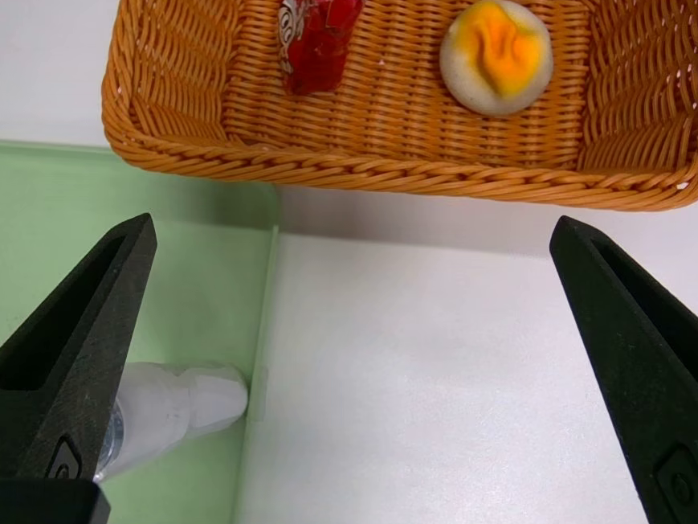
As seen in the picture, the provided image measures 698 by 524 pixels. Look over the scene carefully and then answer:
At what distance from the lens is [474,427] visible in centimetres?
30.3

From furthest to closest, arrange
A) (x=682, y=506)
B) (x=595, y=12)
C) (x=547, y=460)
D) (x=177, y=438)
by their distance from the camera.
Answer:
(x=595, y=12) → (x=547, y=460) → (x=177, y=438) → (x=682, y=506)

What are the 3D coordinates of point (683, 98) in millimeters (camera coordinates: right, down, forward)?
(154, -76, 251)

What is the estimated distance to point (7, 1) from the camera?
1.228 feet

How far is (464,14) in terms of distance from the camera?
0.987ft

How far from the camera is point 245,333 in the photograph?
31.7cm

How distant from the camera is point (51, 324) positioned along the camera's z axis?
0.260 feet

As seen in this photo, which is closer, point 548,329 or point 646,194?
point 646,194

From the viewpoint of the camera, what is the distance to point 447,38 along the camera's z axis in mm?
303

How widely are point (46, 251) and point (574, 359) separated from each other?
1.108 feet

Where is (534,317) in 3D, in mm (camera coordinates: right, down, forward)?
(107, 32, 314)

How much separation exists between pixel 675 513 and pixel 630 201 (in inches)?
7.16

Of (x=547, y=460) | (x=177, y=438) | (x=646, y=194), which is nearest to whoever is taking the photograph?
(x=177, y=438)

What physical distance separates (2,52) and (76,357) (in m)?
0.40

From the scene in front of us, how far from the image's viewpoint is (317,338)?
0.32 m

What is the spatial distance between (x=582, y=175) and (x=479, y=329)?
112 millimetres

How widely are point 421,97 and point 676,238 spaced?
0.17 m

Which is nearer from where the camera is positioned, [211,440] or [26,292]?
[211,440]

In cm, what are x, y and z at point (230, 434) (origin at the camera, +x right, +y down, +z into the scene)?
(-7.1, 10.3, 30.7)

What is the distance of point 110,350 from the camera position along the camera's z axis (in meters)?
0.09

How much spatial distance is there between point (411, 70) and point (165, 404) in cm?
24.9

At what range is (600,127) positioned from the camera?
30.7 centimetres

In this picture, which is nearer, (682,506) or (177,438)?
(682,506)
